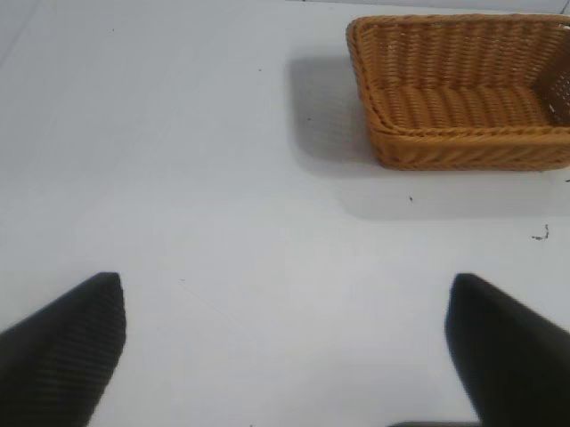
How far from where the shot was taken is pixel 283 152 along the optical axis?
44.6cm

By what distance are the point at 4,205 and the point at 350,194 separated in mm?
302

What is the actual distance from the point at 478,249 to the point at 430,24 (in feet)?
0.757

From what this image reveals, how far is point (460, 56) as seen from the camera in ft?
1.592

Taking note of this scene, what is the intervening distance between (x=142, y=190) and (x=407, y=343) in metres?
0.257

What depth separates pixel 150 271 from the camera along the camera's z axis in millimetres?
367

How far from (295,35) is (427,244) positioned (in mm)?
311

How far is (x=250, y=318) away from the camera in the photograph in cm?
34.7

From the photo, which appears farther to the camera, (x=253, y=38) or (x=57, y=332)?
(x=253, y=38)

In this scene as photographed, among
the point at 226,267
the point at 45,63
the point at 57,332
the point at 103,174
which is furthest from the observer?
the point at 45,63

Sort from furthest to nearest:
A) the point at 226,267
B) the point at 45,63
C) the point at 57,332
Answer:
the point at 45,63 → the point at 226,267 → the point at 57,332

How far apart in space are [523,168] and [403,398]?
0.816 ft

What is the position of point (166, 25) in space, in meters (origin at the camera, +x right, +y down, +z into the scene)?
(-0.148, -0.212, 0.554)

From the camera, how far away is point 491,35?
470 millimetres

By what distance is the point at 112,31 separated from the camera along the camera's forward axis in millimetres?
543

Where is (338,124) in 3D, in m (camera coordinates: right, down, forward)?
(0.049, -0.079, 0.471)

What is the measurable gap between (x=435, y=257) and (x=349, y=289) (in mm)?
80

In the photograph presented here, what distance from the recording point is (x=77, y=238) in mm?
383

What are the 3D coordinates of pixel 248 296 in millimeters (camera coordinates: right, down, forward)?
(-33, 74, 357)

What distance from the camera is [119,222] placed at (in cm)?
39.3

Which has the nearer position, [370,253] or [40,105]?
[370,253]

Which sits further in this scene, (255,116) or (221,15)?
(221,15)

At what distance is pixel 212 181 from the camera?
42.2cm
